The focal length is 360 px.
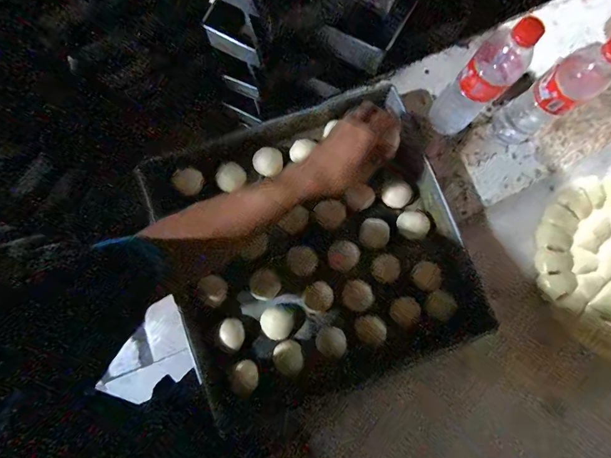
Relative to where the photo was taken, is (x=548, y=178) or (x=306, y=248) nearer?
(x=306, y=248)

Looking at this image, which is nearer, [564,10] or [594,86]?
[594,86]

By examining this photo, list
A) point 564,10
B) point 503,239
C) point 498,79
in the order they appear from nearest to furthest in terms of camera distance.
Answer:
1. point 498,79
2. point 503,239
3. point 564,10

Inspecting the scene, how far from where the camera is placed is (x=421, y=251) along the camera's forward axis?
560mm

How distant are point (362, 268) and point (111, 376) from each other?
1.159ft

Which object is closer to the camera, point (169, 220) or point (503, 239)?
point (169, 220)

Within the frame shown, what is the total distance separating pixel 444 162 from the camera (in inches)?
23.66

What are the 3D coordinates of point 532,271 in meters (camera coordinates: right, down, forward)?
(0.364, 0.069, 0.569)

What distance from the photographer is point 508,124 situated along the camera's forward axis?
60.2 centimetres

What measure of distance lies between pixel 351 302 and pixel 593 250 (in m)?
0.397

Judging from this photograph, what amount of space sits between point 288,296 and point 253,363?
109 millimetres

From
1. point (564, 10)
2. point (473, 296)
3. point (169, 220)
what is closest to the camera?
point (169, 220)

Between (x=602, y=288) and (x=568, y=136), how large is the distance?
0.267 meters

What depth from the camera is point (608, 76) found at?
435mm

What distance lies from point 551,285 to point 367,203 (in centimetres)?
31.5

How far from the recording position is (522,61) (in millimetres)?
451

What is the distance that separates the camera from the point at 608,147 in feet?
2.063

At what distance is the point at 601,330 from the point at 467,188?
11.64 inches

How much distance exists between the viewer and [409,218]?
573 mm

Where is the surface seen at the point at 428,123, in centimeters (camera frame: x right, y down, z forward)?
(21.5, -18.5, 62.3)

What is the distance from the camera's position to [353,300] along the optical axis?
1.800 feet

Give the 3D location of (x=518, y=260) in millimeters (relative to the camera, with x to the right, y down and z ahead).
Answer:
(345, 52, 576)

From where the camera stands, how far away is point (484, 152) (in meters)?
0.611
